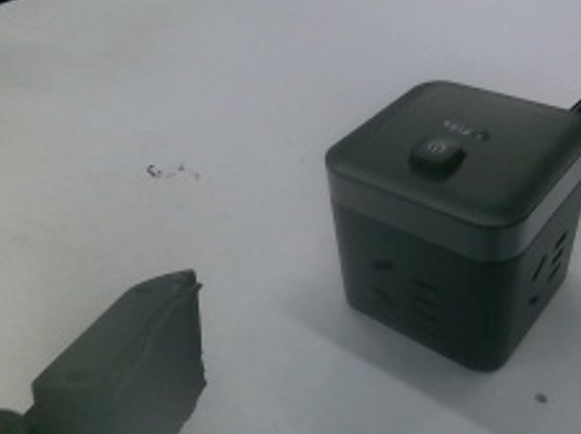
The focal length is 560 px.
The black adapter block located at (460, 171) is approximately 0.07 m in width.
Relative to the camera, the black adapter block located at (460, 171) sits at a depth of 0.14 m.
